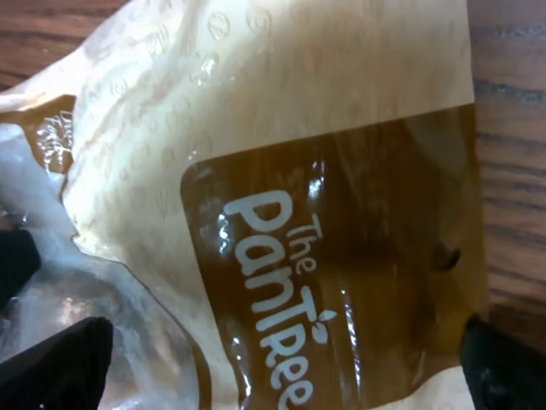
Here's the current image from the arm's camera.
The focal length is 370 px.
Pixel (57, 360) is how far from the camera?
approx. 75 mm

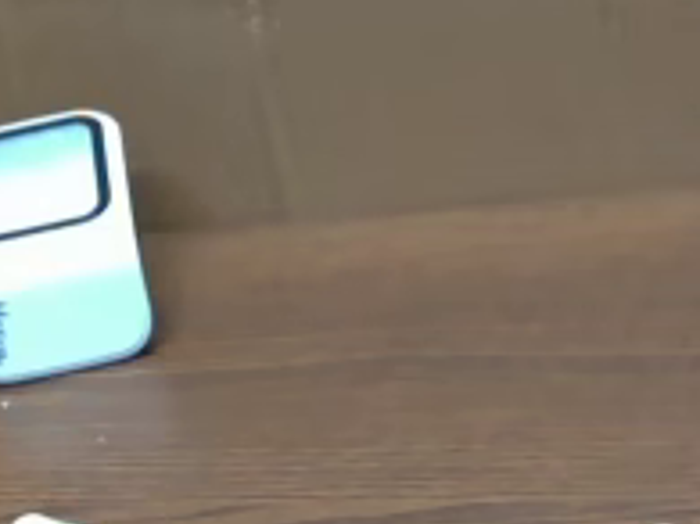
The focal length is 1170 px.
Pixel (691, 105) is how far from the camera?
approx. 592 mm

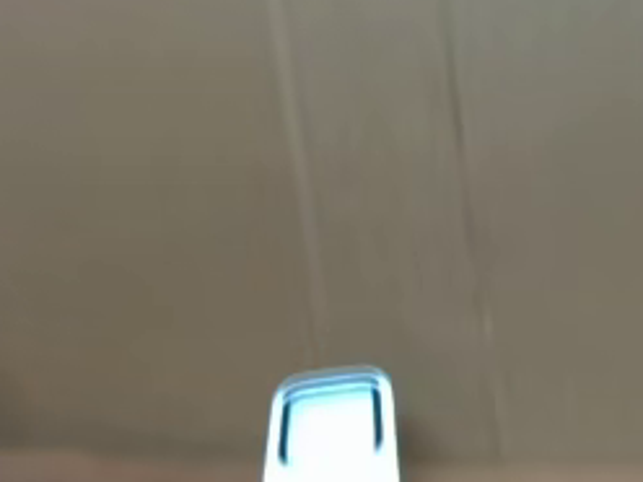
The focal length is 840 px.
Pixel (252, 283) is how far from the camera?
approx. 734 mm

